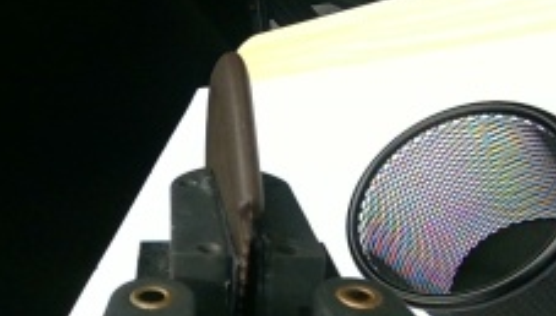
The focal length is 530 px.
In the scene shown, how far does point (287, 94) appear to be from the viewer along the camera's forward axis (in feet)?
1.688

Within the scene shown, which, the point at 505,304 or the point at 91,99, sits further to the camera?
the point at 91,99

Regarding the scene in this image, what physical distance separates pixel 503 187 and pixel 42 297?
1.186 m

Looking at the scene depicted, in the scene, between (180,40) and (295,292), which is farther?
(180,40)

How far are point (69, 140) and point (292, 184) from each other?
0.965 metres

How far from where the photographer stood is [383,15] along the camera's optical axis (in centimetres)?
52.6

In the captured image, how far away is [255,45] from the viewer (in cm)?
65.5

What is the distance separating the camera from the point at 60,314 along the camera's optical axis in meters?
1.229

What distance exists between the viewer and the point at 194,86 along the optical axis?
5.099 ft

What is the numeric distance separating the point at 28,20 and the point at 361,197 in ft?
3.784

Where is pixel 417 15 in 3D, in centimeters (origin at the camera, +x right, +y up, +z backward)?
(11.7, 12.2, -49.5)

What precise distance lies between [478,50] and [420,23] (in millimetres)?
100

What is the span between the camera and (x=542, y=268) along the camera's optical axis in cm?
18.2

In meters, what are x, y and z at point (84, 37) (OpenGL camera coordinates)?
(-0.481, 0.301, -1.276)

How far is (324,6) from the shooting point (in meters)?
1.808

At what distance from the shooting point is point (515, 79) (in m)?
0.362

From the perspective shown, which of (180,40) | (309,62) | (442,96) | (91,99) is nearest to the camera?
(442,96)
